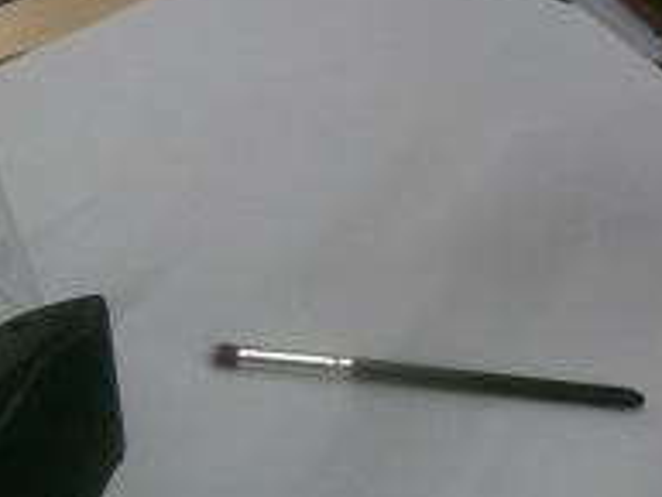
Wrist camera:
(1) Figure out whether point (656, 406) or point (399, 190) is nearer the camera.
Solution: point (656, 406)
(2) If you measured from the camera, would point (125, 22) or point (536, 221) be closer?
Solution: point (536, 221)
(3) Identify the one closer to the camera: point (499, 337) or point (588, 94).
Solution: point (499, 337)
(4) Estimate the distance from the camera to point (60, 70). [centimeters]
Solution: 42.0 cm
(5) How much is the distance from point (656, 406) to point (399, 190)? [centimeters]
Solution: 14.9 cm
